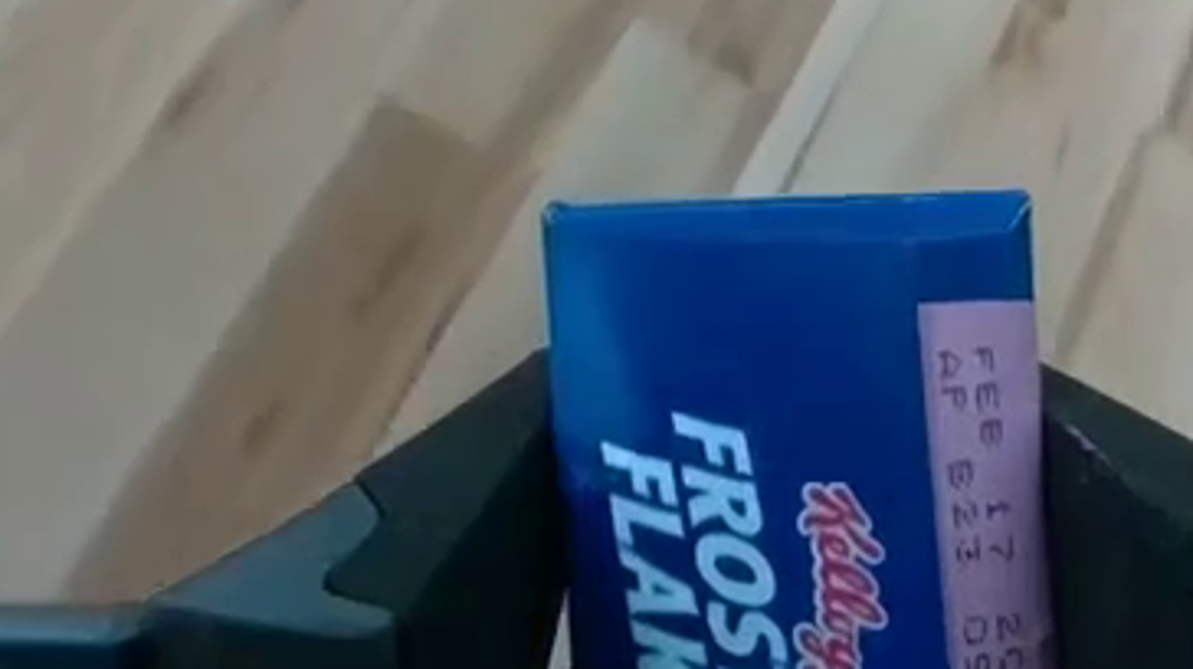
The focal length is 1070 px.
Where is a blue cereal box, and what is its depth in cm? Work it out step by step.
Position in the image: (794, 477)
Edge pixels: (565, 509), (1040, 491)
Apparent size = √((1040 − 565)² + (509 − 491)²) = 475 px
Physical size ≈ 3.8 cm
Distance = focal length × physical size ÷ apparent size = 1070 × 3.8 ÷ 475 = 8.6 cm
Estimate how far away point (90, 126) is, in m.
0.256
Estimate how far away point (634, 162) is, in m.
0.269
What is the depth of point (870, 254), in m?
0.079
